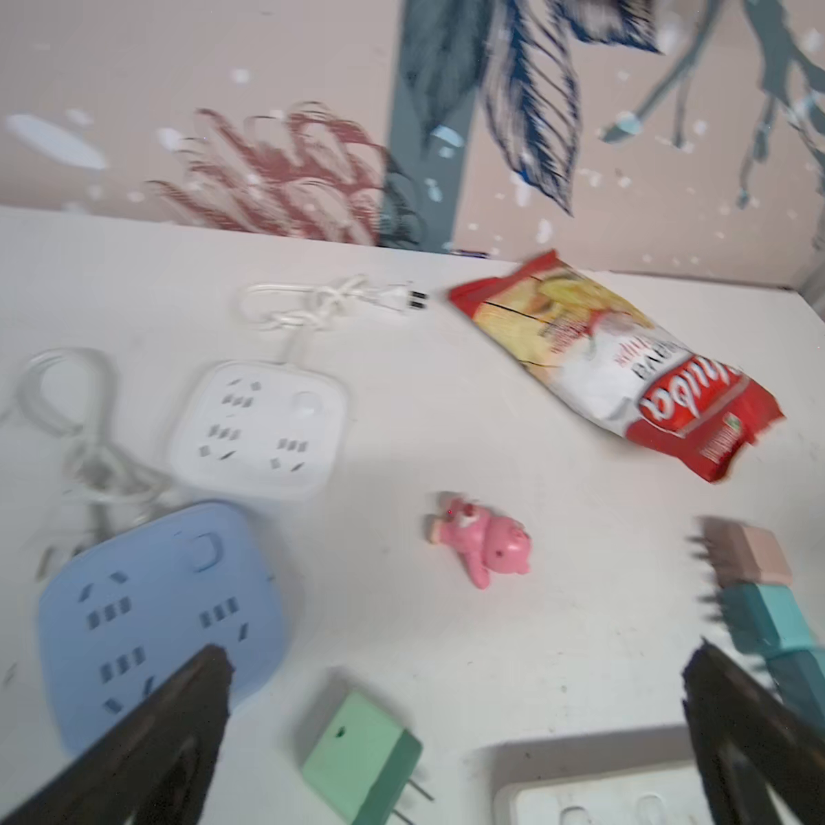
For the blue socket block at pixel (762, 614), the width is 5 cm.
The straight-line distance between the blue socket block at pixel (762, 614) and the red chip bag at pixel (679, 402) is 15 cm.
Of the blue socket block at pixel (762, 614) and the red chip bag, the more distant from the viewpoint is the red chip bag.
